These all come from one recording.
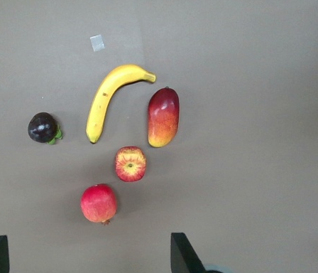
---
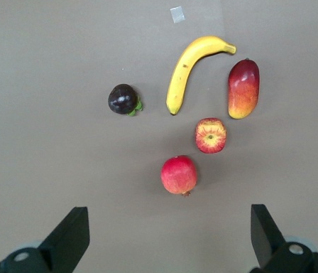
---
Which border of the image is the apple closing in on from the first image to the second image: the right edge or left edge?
right edge
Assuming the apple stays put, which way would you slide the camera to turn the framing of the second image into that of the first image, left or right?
right
